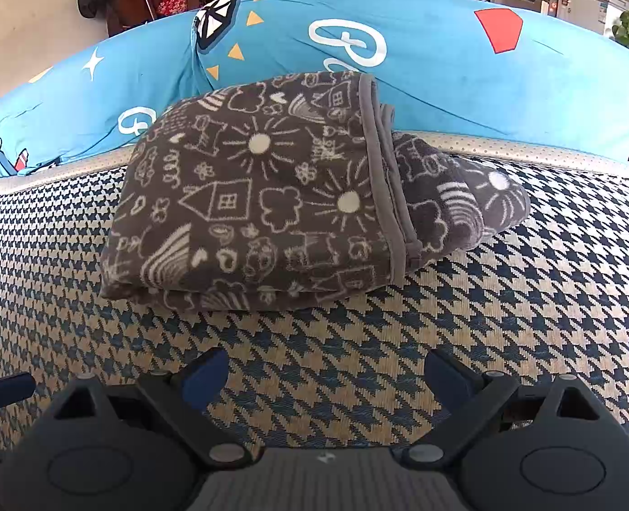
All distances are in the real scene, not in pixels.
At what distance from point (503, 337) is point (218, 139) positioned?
0.249 m

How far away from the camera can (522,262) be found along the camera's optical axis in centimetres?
23.2

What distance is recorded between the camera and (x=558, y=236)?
243 mm

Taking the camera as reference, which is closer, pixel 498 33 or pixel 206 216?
pixel 206 216

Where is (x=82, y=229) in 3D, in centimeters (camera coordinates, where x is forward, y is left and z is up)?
(32.1, 26.6, 3.4)

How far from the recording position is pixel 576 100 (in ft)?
0.924

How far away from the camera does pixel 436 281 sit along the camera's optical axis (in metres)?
0.231

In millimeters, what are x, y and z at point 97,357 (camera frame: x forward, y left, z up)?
(223, 176, -79)

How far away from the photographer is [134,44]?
33.6 cm

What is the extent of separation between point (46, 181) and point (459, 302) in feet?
1.955

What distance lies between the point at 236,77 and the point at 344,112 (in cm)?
17.7

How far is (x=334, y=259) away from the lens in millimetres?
183

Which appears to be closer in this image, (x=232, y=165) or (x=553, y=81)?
(x=232, y=165)

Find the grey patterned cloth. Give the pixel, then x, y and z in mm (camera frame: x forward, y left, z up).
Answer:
(259,195), at (220, 36, 40)

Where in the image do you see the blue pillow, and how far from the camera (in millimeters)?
[436,73], 311 millimeters

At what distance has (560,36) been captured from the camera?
0.250 m

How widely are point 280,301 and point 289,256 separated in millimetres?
47

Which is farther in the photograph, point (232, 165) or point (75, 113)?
point (75, 113)

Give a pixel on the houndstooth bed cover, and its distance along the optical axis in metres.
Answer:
(527,322), 0.202 metres

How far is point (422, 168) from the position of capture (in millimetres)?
224
